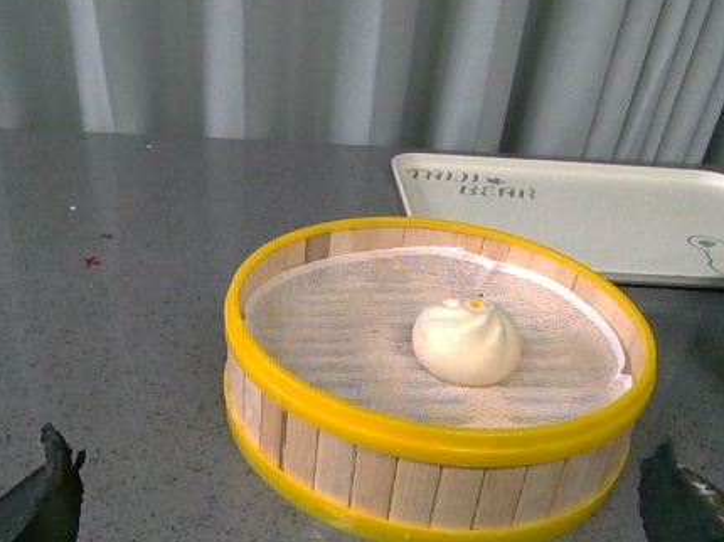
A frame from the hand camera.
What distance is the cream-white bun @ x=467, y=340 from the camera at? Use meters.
0.343 m
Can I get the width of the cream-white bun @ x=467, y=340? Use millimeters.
56 mm
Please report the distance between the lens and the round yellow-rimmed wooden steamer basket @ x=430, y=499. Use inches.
11.0 in
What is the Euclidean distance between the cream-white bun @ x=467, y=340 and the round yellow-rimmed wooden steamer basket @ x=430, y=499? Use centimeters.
9.7 cm
